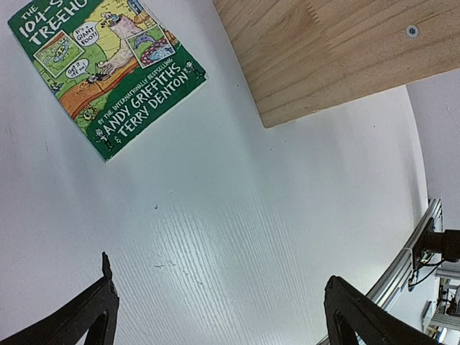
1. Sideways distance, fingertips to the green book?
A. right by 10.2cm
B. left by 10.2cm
B
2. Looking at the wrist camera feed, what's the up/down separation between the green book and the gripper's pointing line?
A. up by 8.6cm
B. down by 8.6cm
A
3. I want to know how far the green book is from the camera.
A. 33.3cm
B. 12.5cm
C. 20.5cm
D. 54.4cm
C
